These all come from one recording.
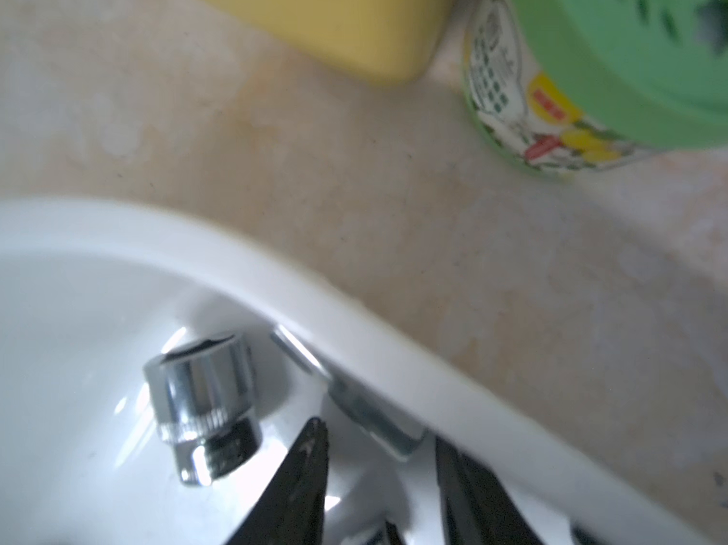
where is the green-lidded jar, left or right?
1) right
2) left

1) right

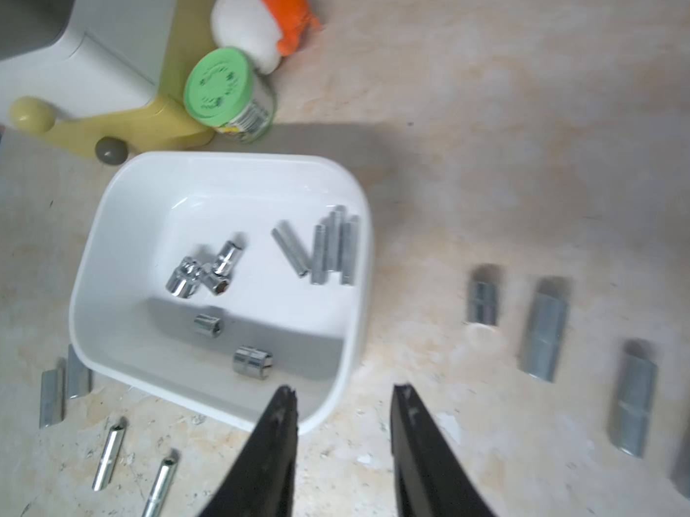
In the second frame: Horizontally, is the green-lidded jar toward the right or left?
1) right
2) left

2) left

